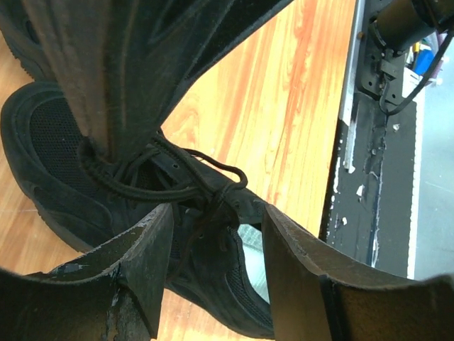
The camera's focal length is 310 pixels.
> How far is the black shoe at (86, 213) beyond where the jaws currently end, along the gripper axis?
About 0.9in
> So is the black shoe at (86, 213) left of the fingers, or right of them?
Left
